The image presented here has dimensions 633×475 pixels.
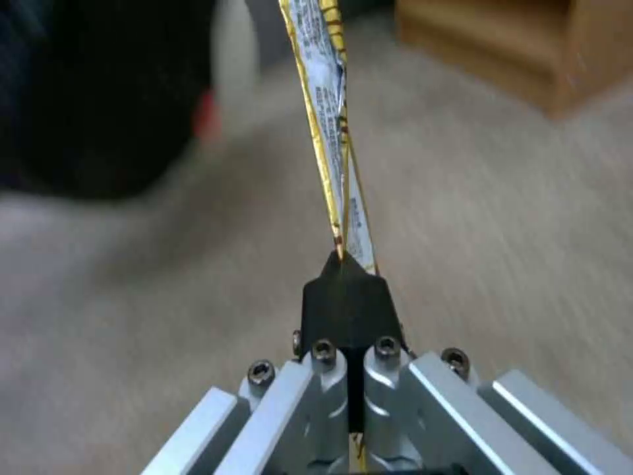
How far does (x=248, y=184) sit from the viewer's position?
1.837ft

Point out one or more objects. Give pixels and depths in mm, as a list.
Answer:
- wrapper (330, 126): 141 mm

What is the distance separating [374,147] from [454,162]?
0.442 feet

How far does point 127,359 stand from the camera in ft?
1.20

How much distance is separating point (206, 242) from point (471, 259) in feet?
1.17

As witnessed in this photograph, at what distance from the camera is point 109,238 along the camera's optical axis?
52.3 centimetres

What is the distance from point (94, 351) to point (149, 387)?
9.7 centimetres

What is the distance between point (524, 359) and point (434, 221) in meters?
0.17

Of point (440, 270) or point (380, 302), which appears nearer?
point (380, 302)

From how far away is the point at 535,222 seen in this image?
15.83 inches

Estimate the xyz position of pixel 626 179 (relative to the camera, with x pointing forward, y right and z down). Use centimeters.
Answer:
(42.5, 41.0, -5.4)

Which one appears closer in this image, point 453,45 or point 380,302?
point 380,302

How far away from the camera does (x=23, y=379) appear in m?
0.37

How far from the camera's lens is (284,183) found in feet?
1.79

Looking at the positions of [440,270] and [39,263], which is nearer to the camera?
[440,270]

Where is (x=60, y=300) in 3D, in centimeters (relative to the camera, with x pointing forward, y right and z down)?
(44.4, -35.1, 6.9)

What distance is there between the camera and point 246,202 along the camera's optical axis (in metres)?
0.53

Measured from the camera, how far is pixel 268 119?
0.71 meters
